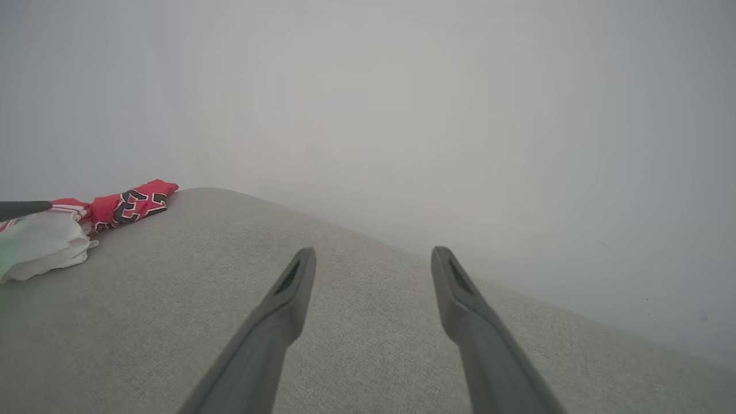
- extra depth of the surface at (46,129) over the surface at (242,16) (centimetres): 12
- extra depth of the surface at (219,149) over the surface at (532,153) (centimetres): 37
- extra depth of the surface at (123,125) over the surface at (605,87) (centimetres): 47
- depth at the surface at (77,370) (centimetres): 24
